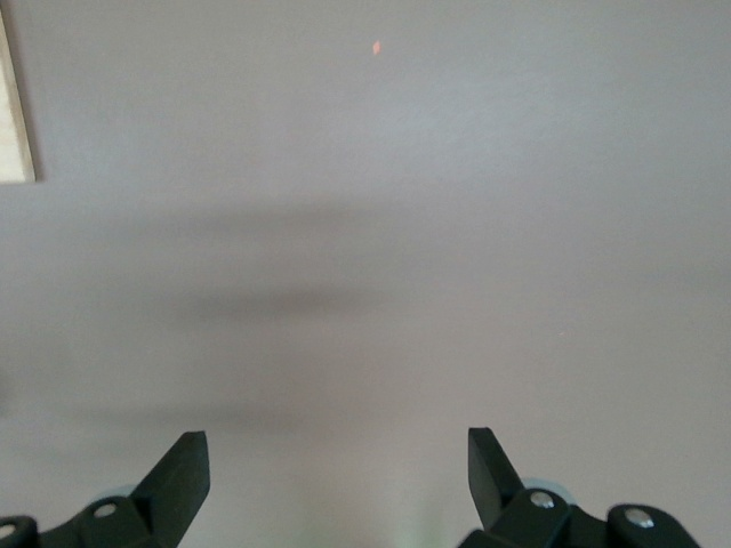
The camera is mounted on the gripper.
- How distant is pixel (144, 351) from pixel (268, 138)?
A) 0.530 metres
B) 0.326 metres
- B)
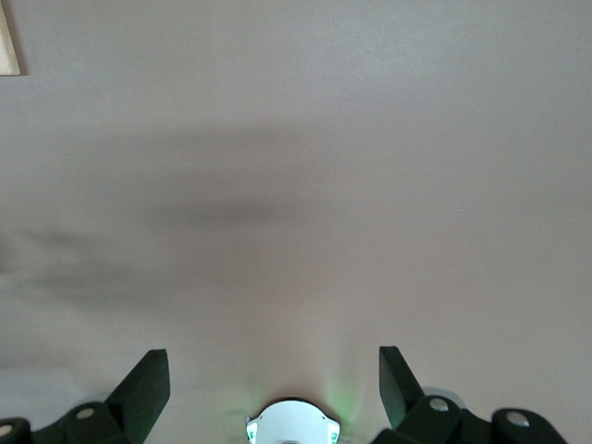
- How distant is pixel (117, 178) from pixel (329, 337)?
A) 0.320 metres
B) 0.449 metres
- B)
